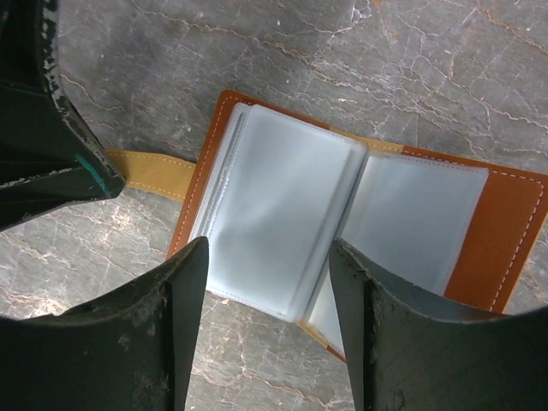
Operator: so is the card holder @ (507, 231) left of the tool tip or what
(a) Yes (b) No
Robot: b
